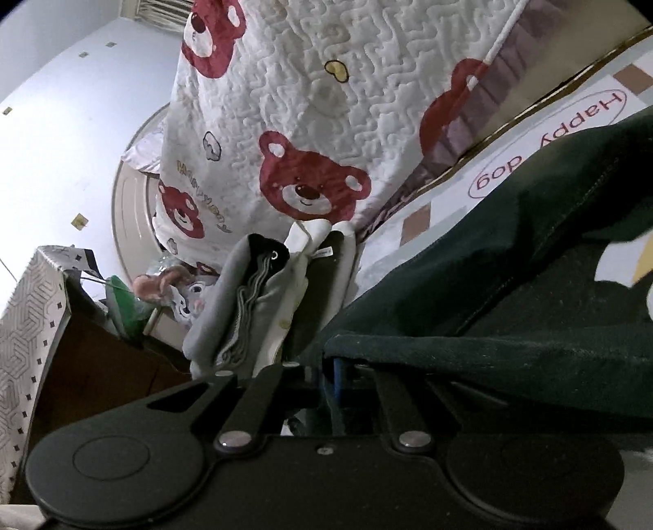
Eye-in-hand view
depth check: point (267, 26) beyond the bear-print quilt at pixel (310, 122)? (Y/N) N
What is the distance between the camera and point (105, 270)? Approximately 45.4 in
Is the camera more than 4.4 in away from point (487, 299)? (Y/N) Y
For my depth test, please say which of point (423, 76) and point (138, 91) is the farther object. Point (138, 91)
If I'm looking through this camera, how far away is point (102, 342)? Approximately 25.0 in
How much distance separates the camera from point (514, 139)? Approximately 13.1 in
